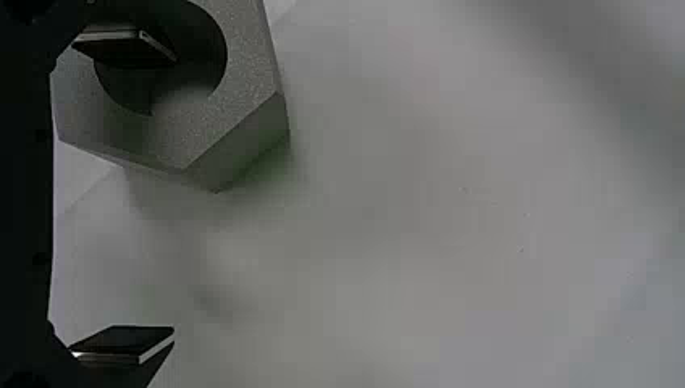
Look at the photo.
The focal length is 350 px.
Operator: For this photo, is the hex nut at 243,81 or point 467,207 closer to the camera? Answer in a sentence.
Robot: Of the hex nut at 243,81 and point 467,207, the shallower in depth is the hex nut at 243,81.
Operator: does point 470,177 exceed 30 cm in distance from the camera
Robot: no
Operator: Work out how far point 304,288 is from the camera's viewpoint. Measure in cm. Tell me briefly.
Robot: The scene depth at point 304,288 is 18.7 cm.
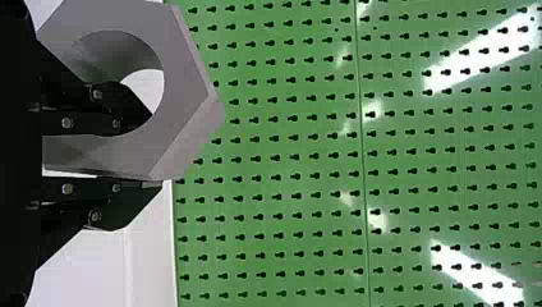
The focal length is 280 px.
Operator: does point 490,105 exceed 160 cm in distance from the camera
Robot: no
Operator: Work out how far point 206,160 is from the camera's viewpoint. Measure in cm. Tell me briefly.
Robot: The scene depth at point 206,160 is 75.2 cm.
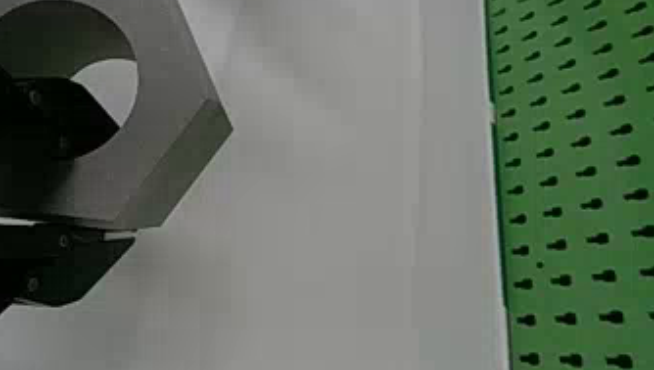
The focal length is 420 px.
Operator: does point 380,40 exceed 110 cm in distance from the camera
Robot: no
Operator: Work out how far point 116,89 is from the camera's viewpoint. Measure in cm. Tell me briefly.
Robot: The scene depth at point 116,89 is 31.8 cm.
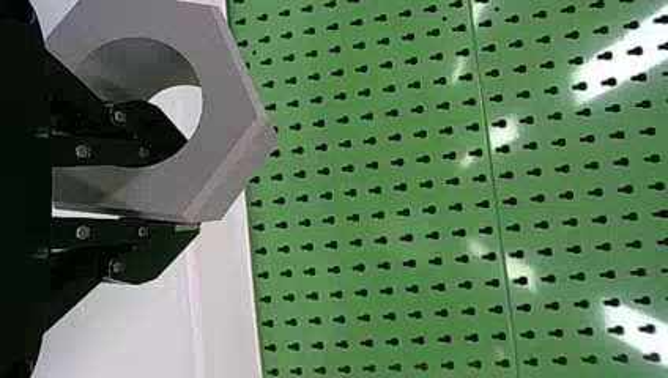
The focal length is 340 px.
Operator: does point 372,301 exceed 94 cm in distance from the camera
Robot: no
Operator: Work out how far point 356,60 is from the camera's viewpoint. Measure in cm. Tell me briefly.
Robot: The scene depth at point 356,60 is 73.3 cm.
